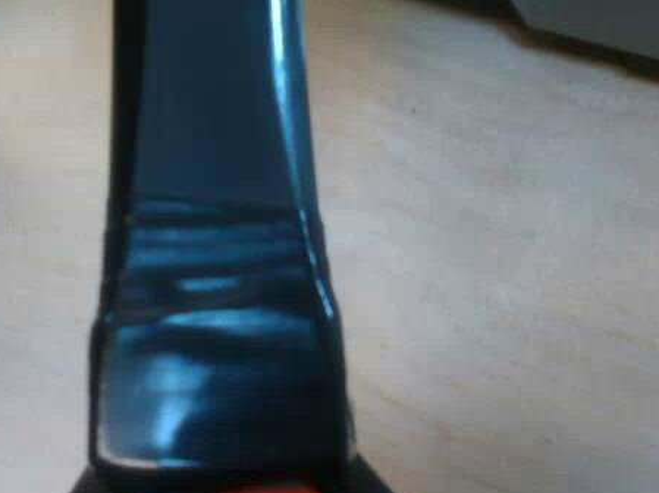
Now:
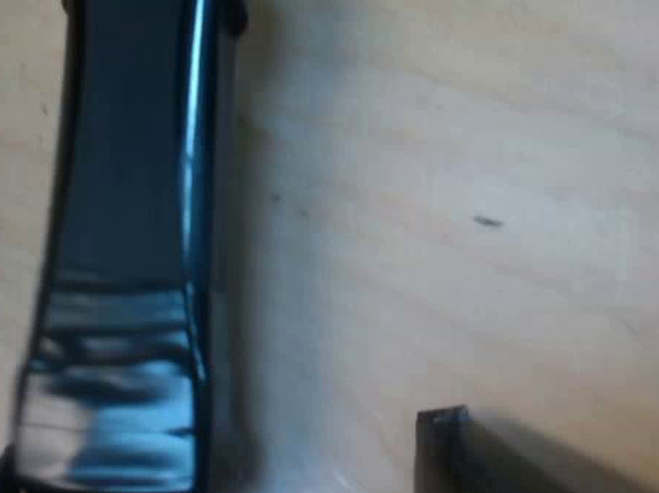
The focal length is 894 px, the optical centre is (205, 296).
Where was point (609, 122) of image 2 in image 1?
[330, 250]
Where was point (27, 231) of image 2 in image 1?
[60, 325]
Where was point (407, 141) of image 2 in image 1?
hidden
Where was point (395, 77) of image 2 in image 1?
hidden
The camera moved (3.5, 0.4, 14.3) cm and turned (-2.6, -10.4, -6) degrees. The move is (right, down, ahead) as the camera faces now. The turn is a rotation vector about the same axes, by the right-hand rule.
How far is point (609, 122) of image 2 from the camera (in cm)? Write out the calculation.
Same point in image 1: (330, 250)
Lens distortion: small
With the camera's turn undone = (330, 250) rotated by (2.6, 10.4, 6) degrees = (509, 229)
Shift in y = 229 − 122 = 107 px
Pixels from centre = 229 − 296 = -67 px
Depth = (focal length × move down − pixels from centre × move ahead) / shift = (894 × 0.4 − (-67) × 14.3) / 107 = (357.6 − (-958.1)) / 107 = 1315.7 / 107 = 12.3 cm
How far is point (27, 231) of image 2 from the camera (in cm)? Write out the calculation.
Same point in image 1: (60, 325)
Lens distortion: small
With the camera's turn undone = (60, 325) rotated by (2.6, 10.4, 6) degrees = (223, 278)
Shift in x = 223 − 27 = 196 px
Pixels from centre = 223 − 205 = 18 px
Depth = (focal length × move right − pixels from centre × move ahead) / shift = (894 × 3.5 − 18 × 14.3) / 196 = (3129 − 257.4) / 196 = 2871.6 / 196 = 14.7 cm
